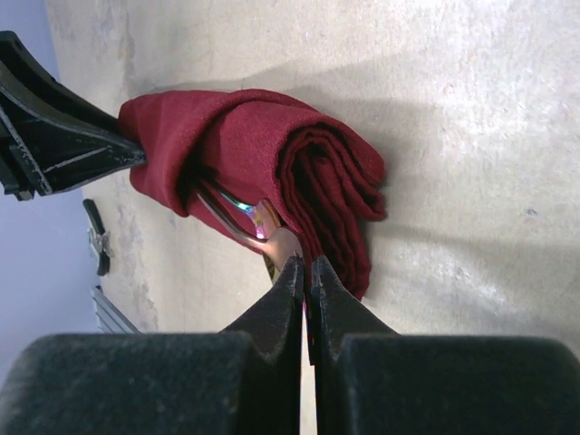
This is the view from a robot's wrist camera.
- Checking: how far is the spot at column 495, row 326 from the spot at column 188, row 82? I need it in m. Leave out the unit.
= 0.244
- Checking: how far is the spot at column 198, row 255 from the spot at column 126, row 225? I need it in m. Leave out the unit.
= 0.185
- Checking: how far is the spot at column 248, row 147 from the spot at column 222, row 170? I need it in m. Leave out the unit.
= 0.037
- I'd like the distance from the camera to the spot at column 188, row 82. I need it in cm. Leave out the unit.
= 28.1
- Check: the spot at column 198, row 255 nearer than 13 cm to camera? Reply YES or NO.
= NO
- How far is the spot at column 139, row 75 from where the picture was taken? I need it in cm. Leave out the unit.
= 35.0
